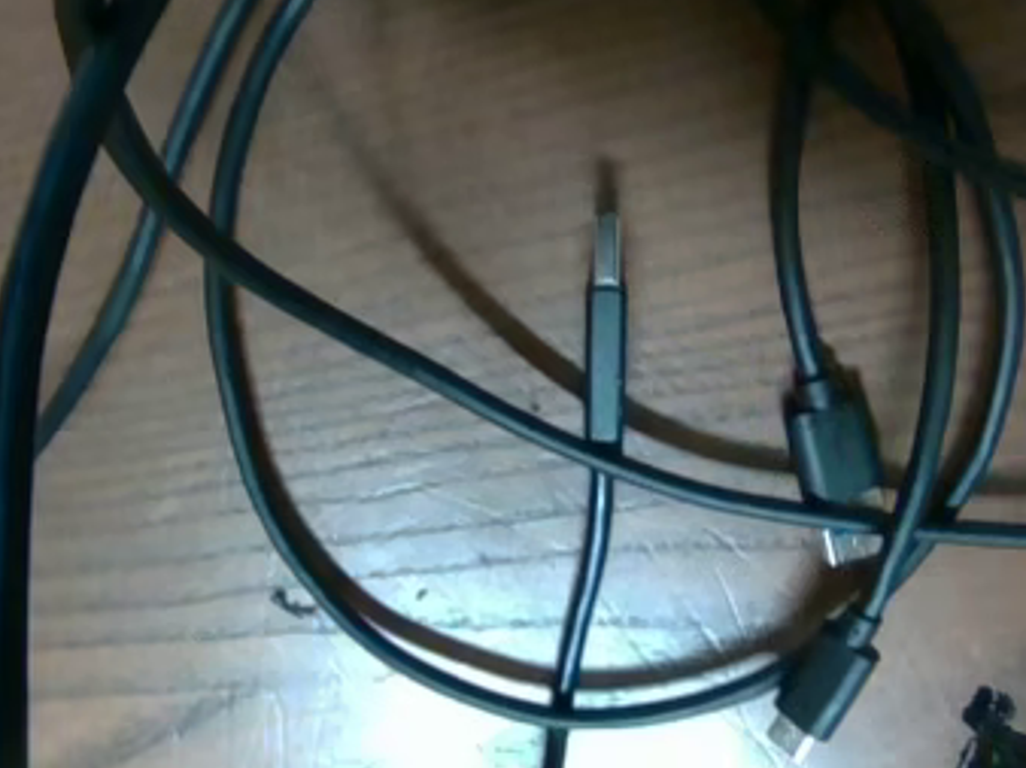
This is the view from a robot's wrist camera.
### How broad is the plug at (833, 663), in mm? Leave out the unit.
13

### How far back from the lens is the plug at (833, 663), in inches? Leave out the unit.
7.1

